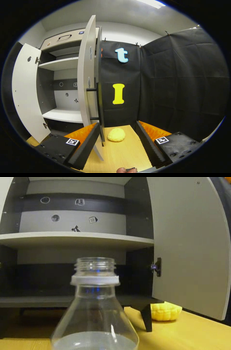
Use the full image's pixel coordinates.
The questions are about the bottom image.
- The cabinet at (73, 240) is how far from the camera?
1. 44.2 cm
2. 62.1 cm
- 1. 44.2 cm
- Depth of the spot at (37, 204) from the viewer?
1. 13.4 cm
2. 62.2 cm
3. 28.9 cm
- 2. 62.2 cm
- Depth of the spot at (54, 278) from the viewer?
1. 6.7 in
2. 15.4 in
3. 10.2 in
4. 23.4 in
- 4. 23.4 in
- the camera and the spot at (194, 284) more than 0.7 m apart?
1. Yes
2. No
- 2. No
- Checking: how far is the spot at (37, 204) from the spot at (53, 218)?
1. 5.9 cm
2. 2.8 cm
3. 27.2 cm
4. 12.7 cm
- 4. 12.7 cm
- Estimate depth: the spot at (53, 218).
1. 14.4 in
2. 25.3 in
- 2. 25.3 in
